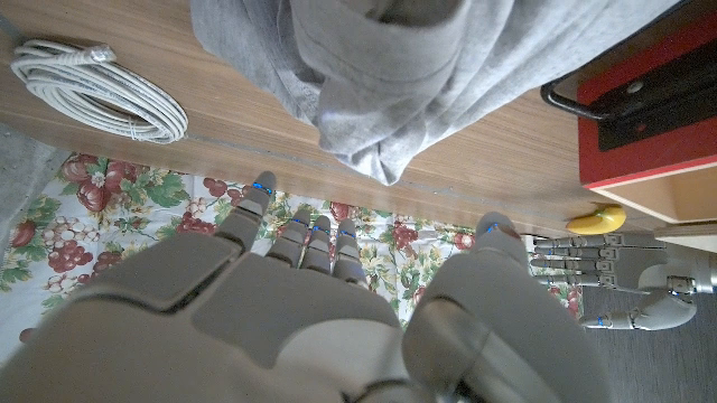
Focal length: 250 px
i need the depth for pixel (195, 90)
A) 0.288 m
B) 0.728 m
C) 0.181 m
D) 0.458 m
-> A
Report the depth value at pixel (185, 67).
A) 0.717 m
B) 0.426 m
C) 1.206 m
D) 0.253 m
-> D
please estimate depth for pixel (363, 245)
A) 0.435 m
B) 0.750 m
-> B
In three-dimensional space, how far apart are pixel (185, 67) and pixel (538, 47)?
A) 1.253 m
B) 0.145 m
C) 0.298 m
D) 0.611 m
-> C
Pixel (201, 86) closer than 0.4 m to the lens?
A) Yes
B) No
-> A
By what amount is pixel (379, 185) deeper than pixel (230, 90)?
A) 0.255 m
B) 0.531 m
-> A
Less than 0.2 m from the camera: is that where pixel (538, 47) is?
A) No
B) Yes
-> B
